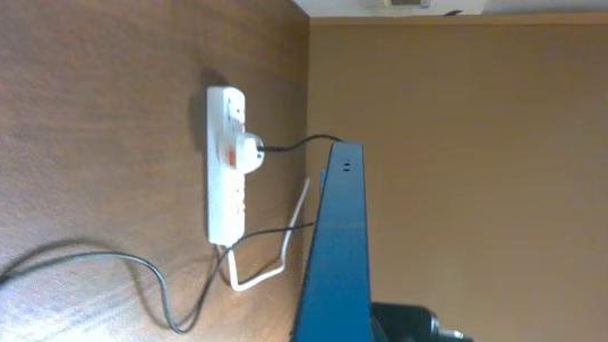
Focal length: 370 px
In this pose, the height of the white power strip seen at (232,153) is 59 mm.
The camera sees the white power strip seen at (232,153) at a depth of 448 mm.
